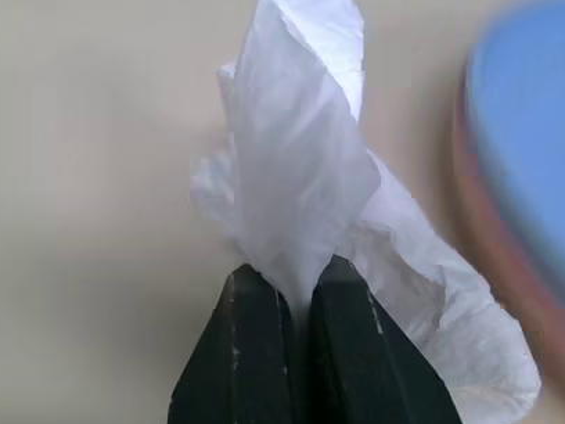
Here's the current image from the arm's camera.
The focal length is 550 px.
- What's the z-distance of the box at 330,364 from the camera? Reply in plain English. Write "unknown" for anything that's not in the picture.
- unknown
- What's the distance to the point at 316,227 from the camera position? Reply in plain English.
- The depth is 74 mm.
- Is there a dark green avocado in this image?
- Nope
